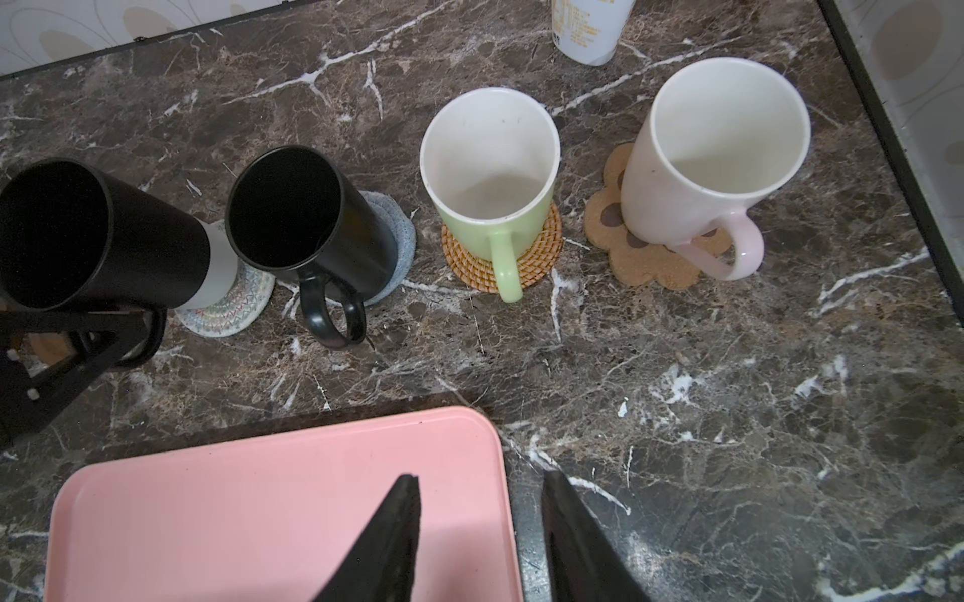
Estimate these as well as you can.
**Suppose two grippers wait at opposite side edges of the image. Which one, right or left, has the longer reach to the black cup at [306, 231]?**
Right

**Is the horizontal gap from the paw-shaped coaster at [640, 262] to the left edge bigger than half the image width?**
Yes

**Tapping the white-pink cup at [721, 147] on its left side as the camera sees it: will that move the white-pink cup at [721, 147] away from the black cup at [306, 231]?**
Yes

